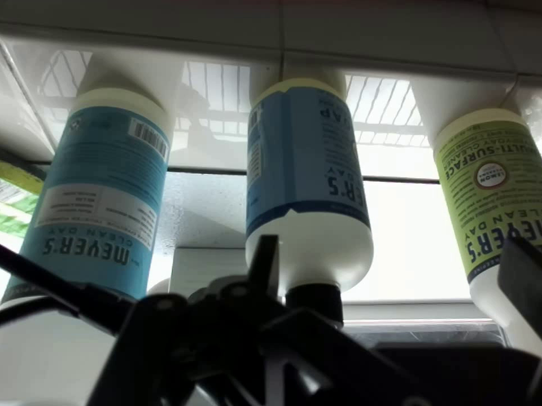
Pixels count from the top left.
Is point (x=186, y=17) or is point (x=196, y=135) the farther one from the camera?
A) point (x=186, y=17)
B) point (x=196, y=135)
B
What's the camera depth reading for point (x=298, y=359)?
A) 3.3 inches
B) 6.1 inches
A
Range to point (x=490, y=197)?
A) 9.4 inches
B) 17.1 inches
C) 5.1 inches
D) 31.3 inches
A
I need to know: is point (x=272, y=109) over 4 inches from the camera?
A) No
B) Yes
B
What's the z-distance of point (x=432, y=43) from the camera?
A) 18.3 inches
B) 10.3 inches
B
